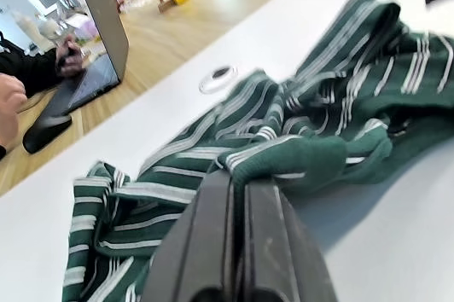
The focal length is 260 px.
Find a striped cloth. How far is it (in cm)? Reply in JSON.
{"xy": [381, 91], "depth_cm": 17.3}
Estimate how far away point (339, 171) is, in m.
0.102
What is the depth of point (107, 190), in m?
0.185
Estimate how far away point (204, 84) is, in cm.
33.8
